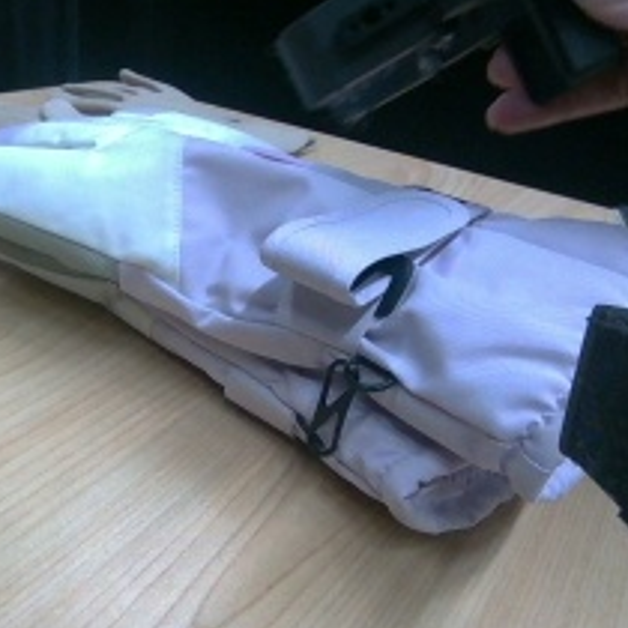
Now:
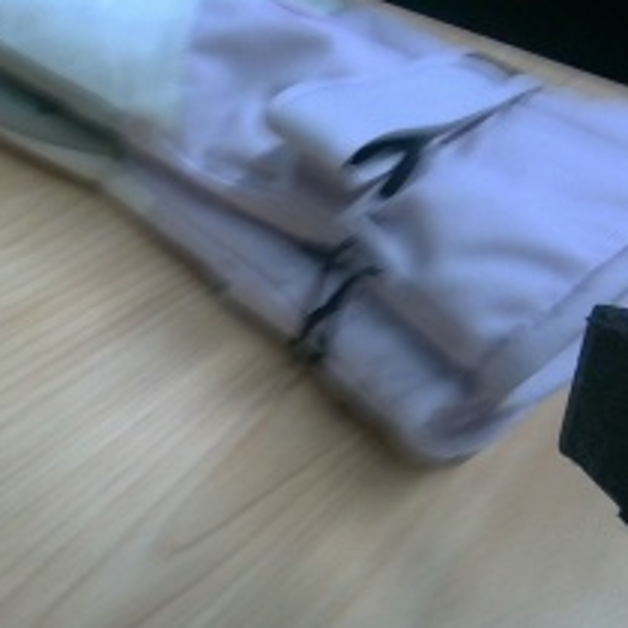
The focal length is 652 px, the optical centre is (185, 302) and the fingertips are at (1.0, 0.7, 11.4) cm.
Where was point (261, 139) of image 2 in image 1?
[258, 274]
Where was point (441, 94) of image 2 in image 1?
[412, 222]
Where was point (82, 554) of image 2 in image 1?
out of view
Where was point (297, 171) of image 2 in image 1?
[295, 301]
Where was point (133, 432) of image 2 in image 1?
[157, 524]
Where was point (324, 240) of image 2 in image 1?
[327, 362]
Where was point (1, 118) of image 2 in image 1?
[14, 254]
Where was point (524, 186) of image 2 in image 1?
[504, 295]
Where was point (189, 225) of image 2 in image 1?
[190, 343]
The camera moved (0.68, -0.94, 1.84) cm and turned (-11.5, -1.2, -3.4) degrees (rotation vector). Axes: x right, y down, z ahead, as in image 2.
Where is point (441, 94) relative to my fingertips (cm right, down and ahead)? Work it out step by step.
Match in image 1: (412, 222)
Lens distortion: too large to triangulate
Depth ~ 17.3 cm
Right of the camera = (x - centre x) * depth / focal length = (441 - 185) * 17.3 / 652 = 6.8 cm
Down from the camera = (y - centre y) * depth / focal length = (94 - 302) * 17.3 / 652 = -5.5 cm
From the fingertips = (right, down, depth) - fingertips = (6.8, -5.5, 17.3) - (1.0, 0.7, 11.4) = (5.8, -6.2, 5.9) cm
Is that point where the fingertips would close? no
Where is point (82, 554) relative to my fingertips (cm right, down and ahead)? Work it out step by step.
Match in image 1: out of view, so can't triangulate
Depth ~ 13.5 cm
Right of the camera = (x - centre x) * depth / focal length = (82 - 185) * 13.5 / 652 = -2.1 cm
Down from the camera = (y - centre y) * depth / focal length = (554 - 302) * 13.5 / 652 = 5.2 cm
From the fingertips = (right, down, depth) - fingertips = (-2.1, 5.2, 13.5) - (1.0, 0.7, 11.4) = (-3.1, 4.5, 2.1) cm
Is that point where the fingertips would close? no
